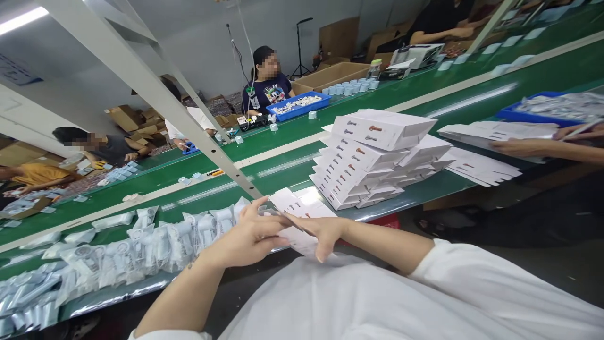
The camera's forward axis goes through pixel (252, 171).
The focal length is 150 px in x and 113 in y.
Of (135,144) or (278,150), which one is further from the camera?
(135,144)

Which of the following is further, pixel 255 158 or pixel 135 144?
pixel 135 144

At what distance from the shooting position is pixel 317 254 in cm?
23.1

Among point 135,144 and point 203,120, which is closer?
point 203,120

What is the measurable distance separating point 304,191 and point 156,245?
725 mm

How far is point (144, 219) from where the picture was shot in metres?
0.85

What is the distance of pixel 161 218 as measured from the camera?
90.7 cm

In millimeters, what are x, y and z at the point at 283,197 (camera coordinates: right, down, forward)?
(145, 166, 703)

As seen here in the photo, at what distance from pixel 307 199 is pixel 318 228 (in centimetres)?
39.6

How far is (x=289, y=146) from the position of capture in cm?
88.8

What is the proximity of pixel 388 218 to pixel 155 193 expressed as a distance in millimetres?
1466

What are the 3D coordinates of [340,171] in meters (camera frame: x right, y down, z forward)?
(0.294, 0.001, 0.501)

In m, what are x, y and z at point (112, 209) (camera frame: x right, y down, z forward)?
(-0.964, 0.347, 1.013)

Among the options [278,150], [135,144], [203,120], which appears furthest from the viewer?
[135,144]

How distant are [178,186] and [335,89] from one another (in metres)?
1.61

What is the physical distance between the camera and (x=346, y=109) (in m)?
1.30

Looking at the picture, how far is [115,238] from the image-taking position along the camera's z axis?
99.4cm

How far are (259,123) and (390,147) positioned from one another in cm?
100.5

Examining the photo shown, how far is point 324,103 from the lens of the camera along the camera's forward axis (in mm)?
1147

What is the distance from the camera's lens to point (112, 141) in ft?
4.68

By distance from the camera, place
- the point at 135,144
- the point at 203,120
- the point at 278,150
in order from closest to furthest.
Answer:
the point at 278,150, the point at 203,120, the point at 135,144

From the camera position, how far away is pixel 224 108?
298.0cm

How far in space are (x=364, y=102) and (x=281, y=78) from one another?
0.78 meters
